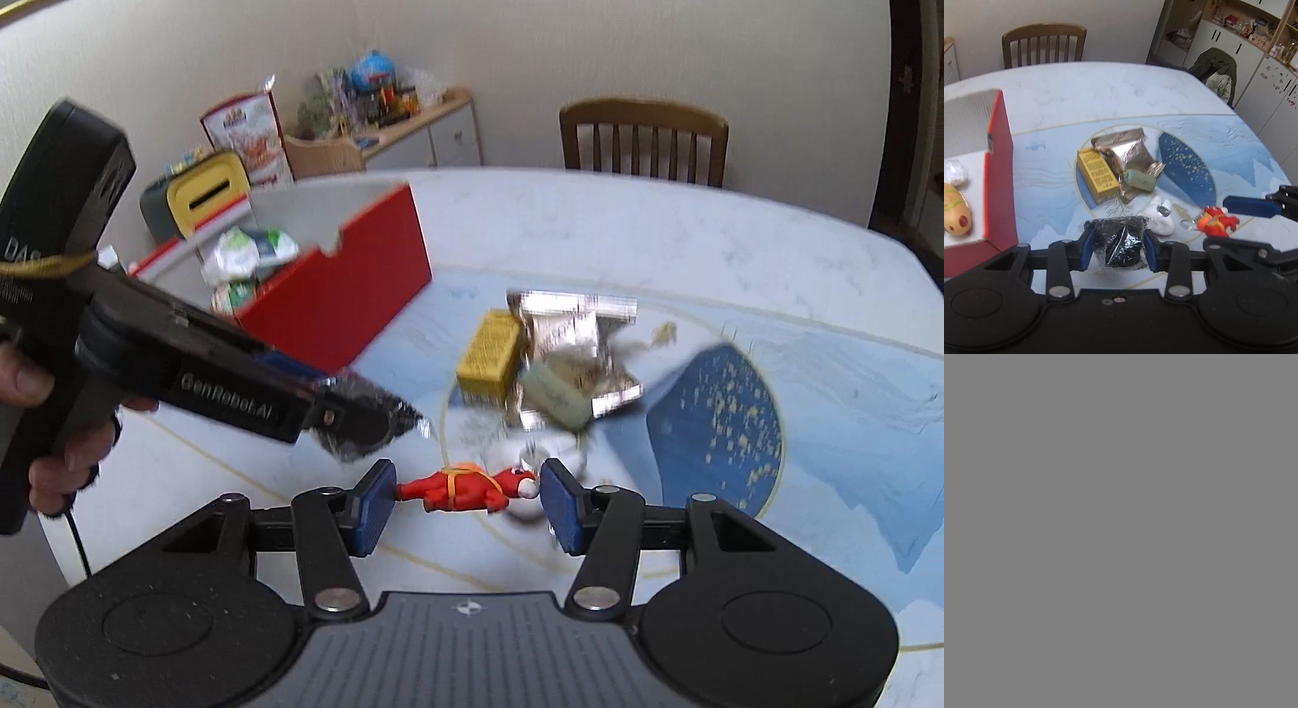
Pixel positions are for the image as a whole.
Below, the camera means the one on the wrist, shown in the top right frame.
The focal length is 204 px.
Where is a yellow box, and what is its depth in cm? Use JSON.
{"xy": [1097, 174], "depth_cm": 25.7}
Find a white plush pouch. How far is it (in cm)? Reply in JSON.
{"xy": [1160, 218], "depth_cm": 24.4}
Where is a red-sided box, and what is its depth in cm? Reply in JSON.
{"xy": [999, 174], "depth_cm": 18.5}
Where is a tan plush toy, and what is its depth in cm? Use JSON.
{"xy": [950, 208], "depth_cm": 17.1}
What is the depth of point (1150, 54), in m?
2.563
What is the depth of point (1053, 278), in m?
0.068
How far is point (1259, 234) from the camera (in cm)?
29.6
